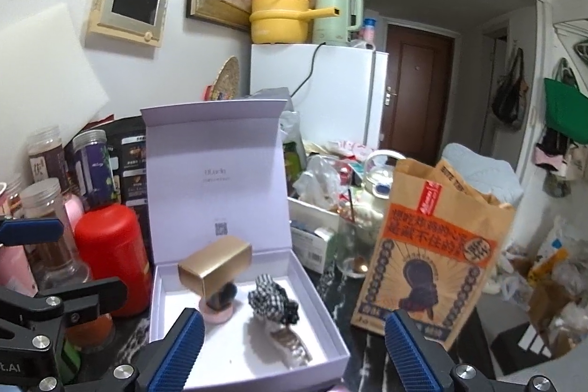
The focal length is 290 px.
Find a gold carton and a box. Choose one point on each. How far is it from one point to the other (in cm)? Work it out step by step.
Gold carton: pixel (216, 265), depth ≈ 34.6 cm
Box: pixel (231, 350), depth ≈ 35.6 cm
Difference in the image plane ≈ 11.6 cm
Depth difference = 35.6 - 34.6 = 1.0 cm
Distance = √(difference in the image plane² + depth difference²) = √(11.6² + 1.0²) = 11.6 cm
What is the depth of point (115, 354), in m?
0.320
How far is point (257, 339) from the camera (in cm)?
37.6
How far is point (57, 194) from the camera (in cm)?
25.8
